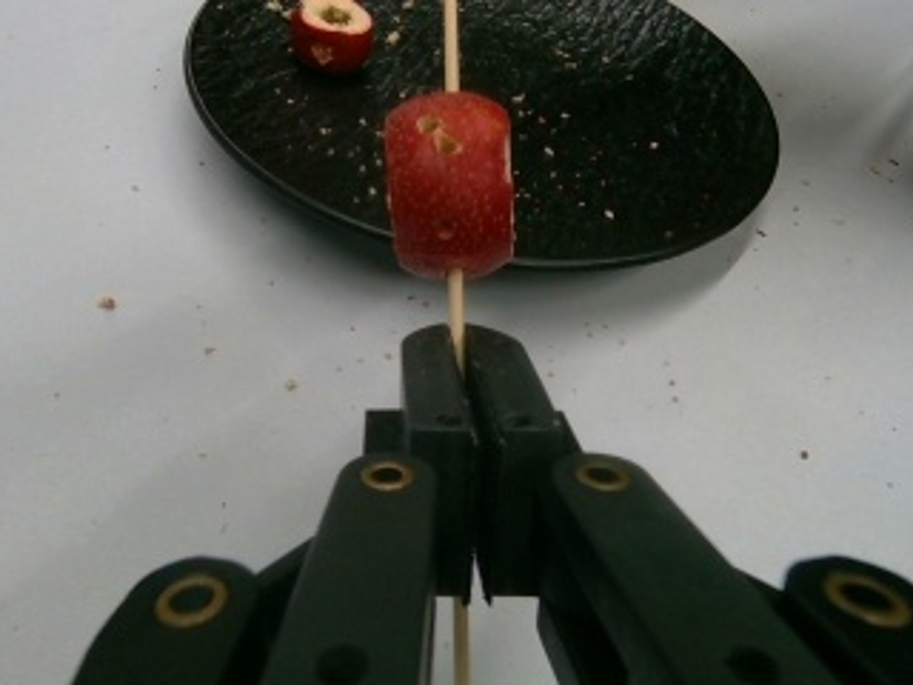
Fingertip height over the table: 4 centimetres.
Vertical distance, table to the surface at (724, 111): 2 centimetres.
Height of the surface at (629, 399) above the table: 0 centimetres.
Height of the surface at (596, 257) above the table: 2 centimetres.
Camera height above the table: 14 centimetres.
